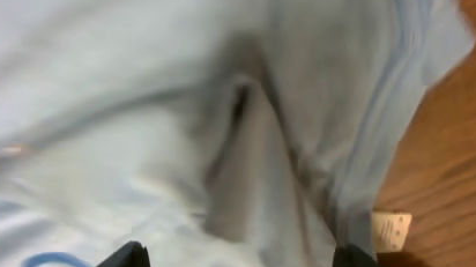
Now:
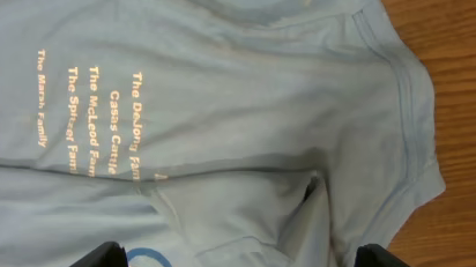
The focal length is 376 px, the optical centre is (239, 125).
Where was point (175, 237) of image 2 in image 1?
[70, 232]
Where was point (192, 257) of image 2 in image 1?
[109, 249]
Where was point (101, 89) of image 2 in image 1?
out of view
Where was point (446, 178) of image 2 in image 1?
[474, 20]
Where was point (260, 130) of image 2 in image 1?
[133, 28]
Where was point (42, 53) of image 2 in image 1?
out of view
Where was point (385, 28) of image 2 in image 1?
out of view
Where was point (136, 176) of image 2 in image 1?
out of view
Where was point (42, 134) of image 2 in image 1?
out of view
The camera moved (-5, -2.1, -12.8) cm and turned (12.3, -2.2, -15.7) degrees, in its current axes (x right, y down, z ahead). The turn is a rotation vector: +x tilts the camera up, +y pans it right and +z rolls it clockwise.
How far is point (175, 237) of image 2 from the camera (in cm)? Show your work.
Match in image 1: (70, 232)
Lens distortion: small
Without the rotation = (70, 232) rotated by (-12.3, 2.2, 15.7) degrees = (40, 269)
Disparity in x = 40 - 175 = -135 px
Pixels from centre = 40 - 239 = -199 px
Depth = (focal length × move right - pixels from centre × move ahead) / disparity = (376 × (-5) - (-199) × (-12.8)) / (-135) = (-1880 - 2547.2) / (-135) = -4427.2 / (-135) = 32.8 cm
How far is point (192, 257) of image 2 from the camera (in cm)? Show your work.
Match in image 1: (109, 249)
Lens distortion: small
Without the rotation = (109, 249) rotated by (-12.3, 2.2, 15.7) degrees = (72, 300)
Disparity in x = 72 - 192 = -120 px
Pixels from centre = 72 - 239 = -167 px
Depth = (focal length × move right - pixels from centre × move ahead) / disparity = (376 × (-5) - (-167) × (-12.8)) / (-120) = (-1880 - 2137.6) / (-120) = -4017.6 / (-120) = 33.5 cm
